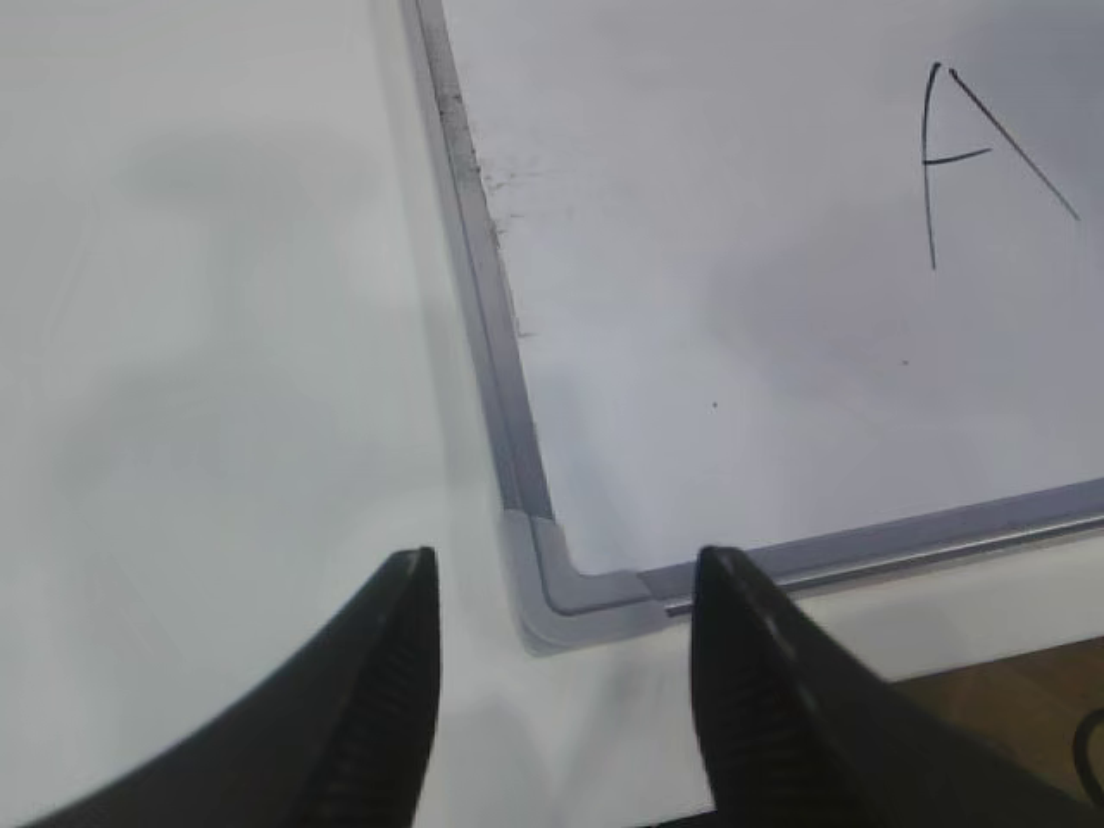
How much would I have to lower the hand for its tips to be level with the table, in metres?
0.173m
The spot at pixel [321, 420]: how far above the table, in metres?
0.000m
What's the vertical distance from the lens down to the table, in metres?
0.297m
